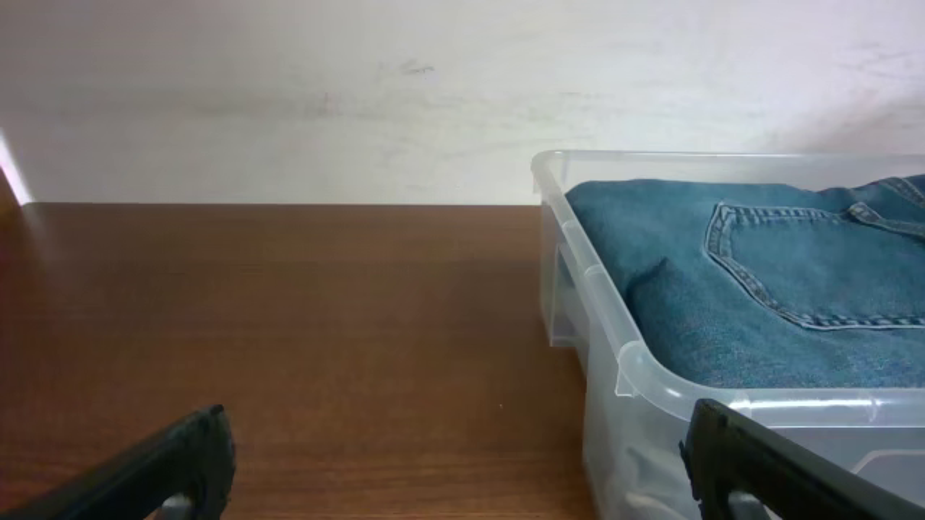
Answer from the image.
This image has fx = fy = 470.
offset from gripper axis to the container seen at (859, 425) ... right by 5 inches; down by 2 inches
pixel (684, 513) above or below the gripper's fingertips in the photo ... below
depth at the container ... 6 inches
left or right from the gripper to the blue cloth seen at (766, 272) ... right
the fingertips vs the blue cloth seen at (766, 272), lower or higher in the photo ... lower
